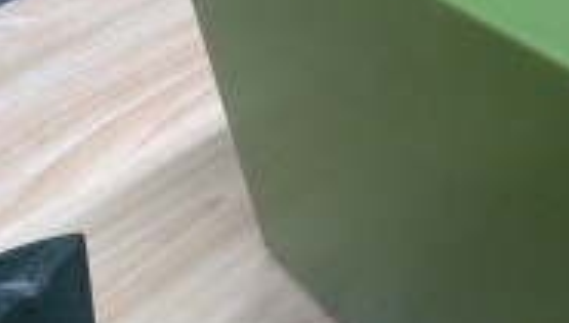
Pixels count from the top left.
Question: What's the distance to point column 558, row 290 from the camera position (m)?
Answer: Approximately 0.097 meters.

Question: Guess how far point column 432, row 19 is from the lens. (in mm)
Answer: 91 millimeters, roughly.

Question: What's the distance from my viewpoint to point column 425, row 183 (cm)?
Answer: 11.4 centimeters.

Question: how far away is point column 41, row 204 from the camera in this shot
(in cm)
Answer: Looks like 25.8 centimeters.

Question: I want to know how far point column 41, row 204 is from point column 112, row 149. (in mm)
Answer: ~35 millimeters

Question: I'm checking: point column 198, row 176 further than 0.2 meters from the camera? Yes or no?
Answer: Yes.

